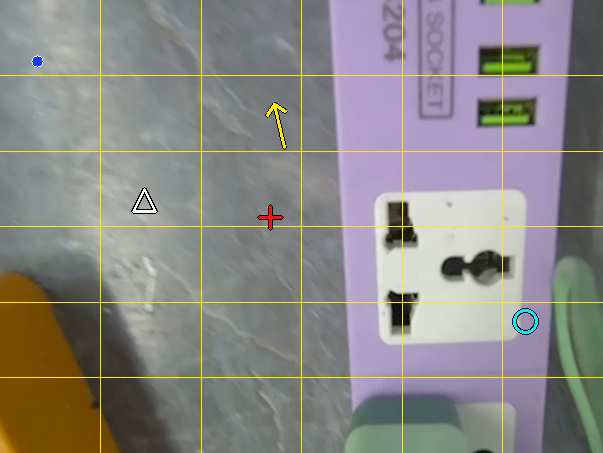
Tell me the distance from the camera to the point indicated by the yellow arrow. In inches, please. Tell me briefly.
5.1 inches, roughly.
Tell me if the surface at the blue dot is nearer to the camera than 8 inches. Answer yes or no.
yes
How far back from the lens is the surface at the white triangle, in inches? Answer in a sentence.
I'd say 5.5 inches.
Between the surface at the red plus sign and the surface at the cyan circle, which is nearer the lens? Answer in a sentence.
The surface at the cyan circle is nearer the lens.
